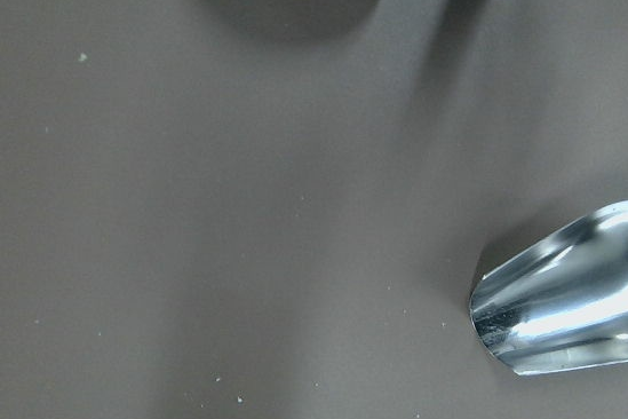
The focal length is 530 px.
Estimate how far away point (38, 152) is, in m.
0.340
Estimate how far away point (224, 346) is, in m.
0.344
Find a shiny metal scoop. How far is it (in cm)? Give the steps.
Position in the image: (623, 284)
Edges: (592, 213), (614, 362)
Size in the image = sqrt((614 - 592)^2 + (362 - 213)^2) = 151 px
Actual size ≈ 9.6 cm
Distance from the camera = focal length * actual size / size in the image = 530 * 9.6 / 151 = 33.7 cm
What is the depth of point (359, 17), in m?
0.346
